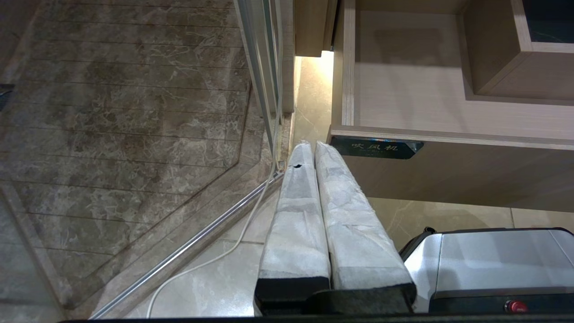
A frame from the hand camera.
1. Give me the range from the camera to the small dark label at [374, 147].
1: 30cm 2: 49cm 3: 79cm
1
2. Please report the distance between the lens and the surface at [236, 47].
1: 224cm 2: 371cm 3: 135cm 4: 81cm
4
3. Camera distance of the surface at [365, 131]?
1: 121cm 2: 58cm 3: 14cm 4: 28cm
4
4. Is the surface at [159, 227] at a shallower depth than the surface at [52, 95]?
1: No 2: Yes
2
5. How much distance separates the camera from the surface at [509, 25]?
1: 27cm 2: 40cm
2
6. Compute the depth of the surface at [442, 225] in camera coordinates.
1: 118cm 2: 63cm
2
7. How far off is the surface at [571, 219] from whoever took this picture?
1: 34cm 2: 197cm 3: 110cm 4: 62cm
4
